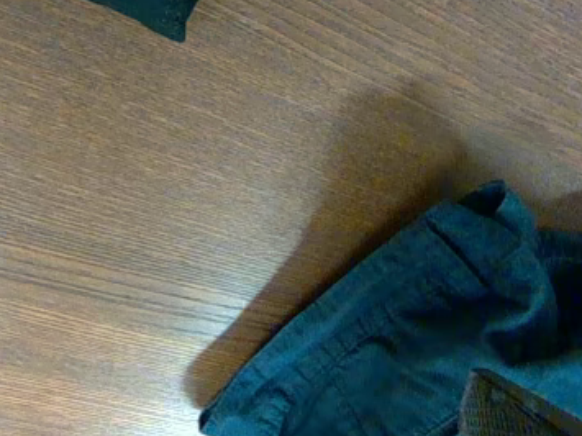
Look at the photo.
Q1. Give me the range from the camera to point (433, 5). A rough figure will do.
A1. 29 cm

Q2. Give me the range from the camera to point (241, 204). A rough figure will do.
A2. 29 cm

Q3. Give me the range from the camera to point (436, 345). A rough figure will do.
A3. 30 cm

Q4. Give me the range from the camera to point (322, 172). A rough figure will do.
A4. 30 cm

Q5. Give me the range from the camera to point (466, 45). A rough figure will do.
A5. 30 cm

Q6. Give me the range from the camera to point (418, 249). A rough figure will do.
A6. 30 cm

